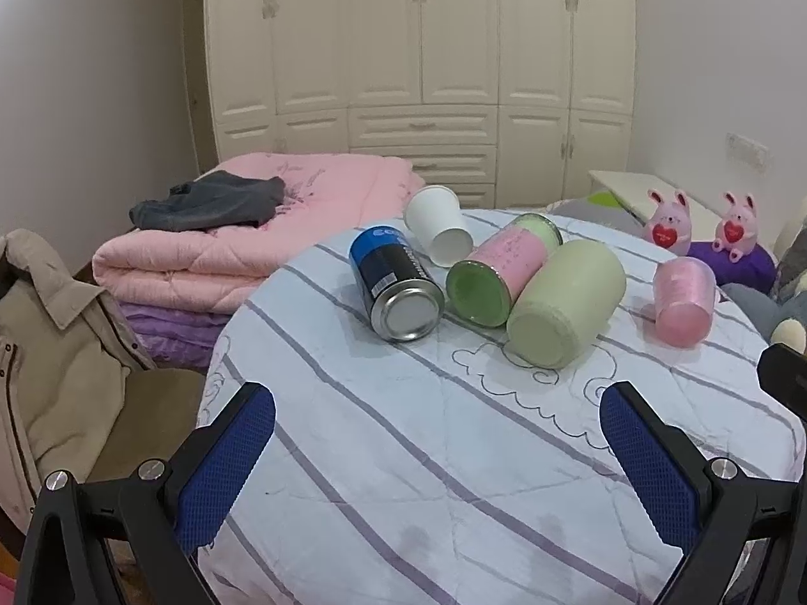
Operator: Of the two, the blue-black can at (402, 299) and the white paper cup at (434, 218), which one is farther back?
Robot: The white paper cup.
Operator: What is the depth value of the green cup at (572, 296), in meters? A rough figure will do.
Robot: Roughly 0.29 meters.
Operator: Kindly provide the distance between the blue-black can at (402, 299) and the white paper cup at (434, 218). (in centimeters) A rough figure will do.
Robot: Roughly 15 centimeters.
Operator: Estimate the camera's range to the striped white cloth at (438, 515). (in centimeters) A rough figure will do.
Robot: Roughly 19 centimeters.
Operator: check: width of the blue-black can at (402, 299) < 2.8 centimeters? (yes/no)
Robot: No.
